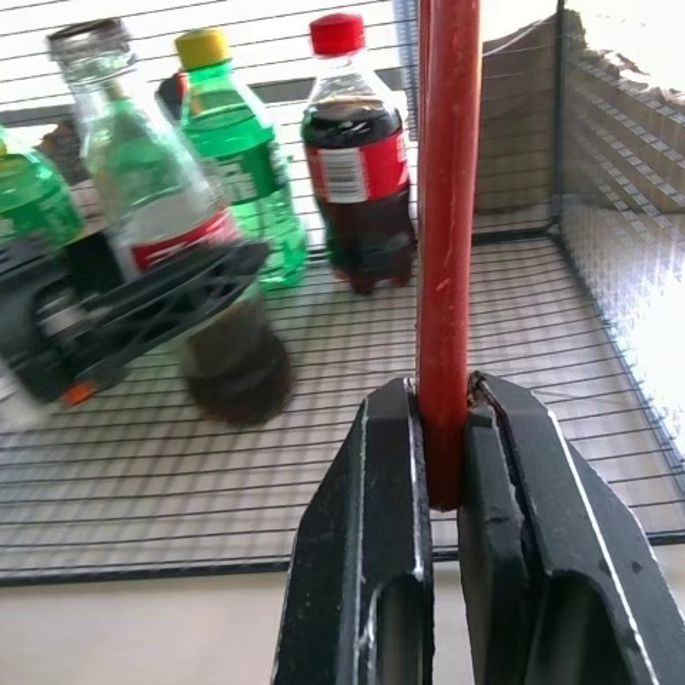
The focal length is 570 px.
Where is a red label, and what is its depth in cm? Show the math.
Location: (368, 171)
Endpoints: (311, 177), (406, 162)
Span in pixels = sqrt((406 - 311)^2 + (177 - 162)^2) = 96 px
Real span: about 5.5 cm
Distance = focal length * real span / span in pixels = 570 * 5.5 / 96 = 32.7 cm
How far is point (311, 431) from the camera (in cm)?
27.9
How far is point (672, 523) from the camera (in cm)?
20.4
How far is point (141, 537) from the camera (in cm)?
23.8
